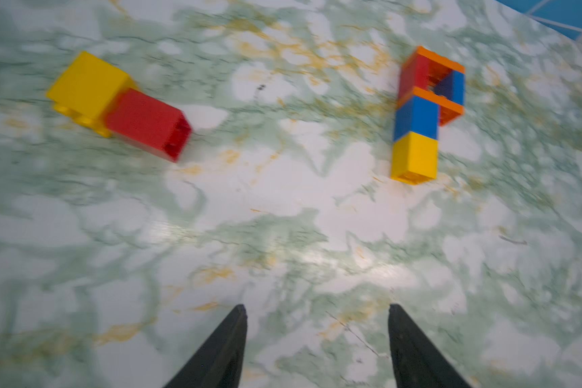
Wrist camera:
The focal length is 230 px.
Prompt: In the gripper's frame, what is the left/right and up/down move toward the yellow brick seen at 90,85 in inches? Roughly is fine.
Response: 6 inches to the left and 3 inches up

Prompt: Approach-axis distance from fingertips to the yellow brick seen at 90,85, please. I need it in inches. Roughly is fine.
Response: 4 inches

